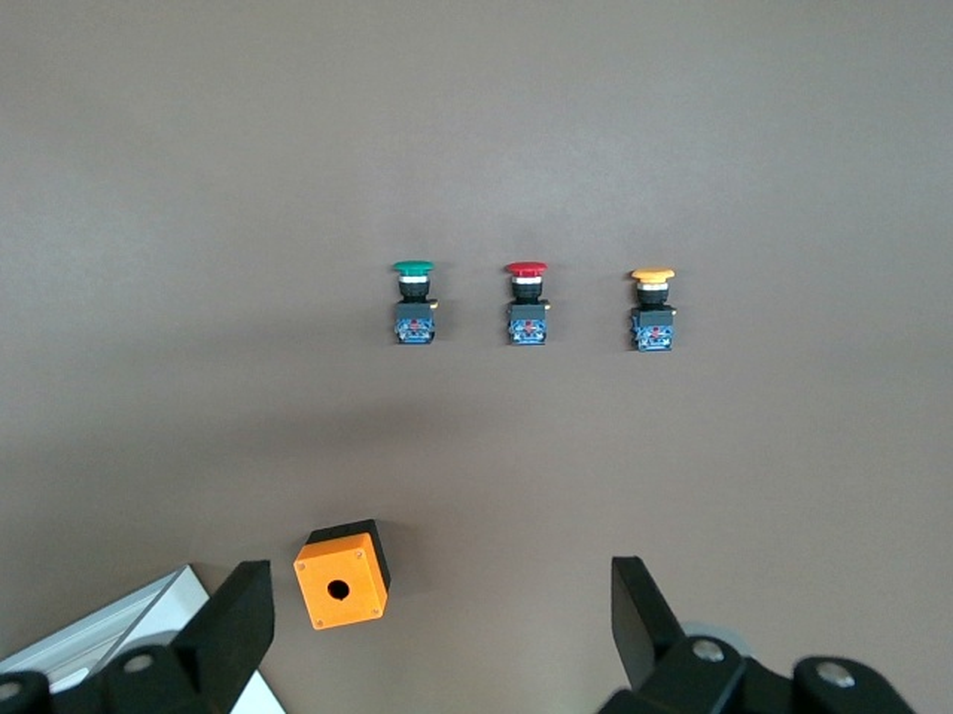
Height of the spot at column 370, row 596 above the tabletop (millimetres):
60
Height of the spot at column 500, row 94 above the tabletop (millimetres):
0
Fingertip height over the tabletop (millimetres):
420
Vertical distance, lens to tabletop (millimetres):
570
